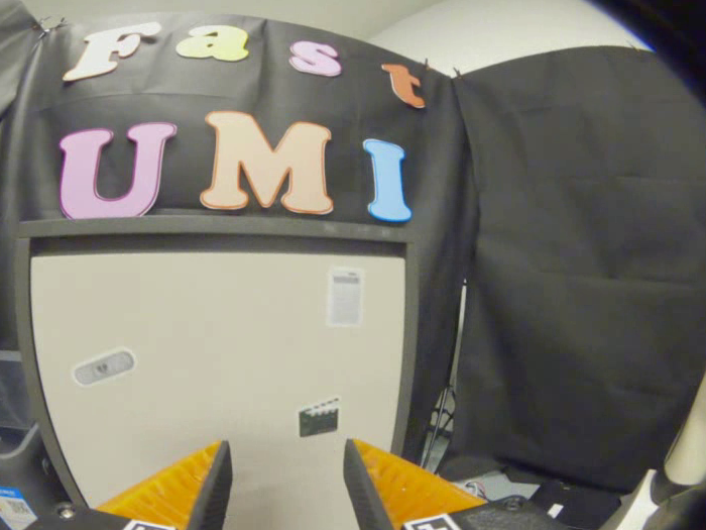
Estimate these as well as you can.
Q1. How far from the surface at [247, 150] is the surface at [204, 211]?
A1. 19.8 cm

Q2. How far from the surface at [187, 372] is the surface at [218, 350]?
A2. 3.2 cm

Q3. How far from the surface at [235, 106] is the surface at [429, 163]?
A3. 64.4 cm

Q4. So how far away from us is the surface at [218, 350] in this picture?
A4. 23.6 cm

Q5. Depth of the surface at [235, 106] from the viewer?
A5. 72.5 cm

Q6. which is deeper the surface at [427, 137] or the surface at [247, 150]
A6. the surface at [427, 137]

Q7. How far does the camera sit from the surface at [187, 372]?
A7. 22.1 cm

